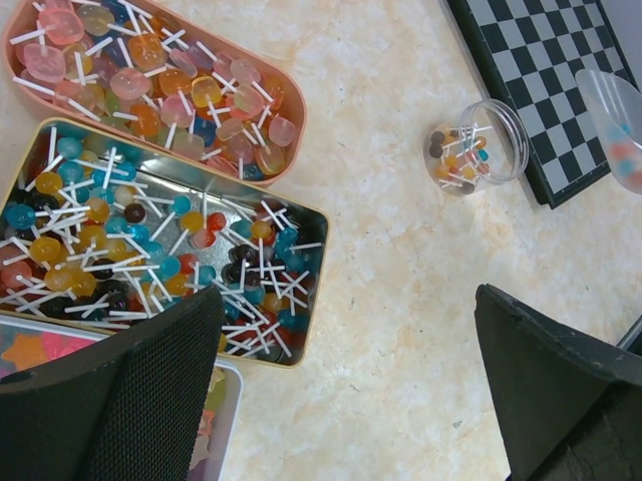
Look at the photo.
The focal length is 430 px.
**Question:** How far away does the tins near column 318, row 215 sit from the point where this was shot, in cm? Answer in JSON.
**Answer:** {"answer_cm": 32.5}

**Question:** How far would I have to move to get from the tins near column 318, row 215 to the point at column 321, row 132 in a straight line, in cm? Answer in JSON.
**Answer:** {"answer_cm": 10.6}

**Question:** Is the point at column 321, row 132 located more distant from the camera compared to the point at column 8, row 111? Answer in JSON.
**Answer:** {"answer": true}

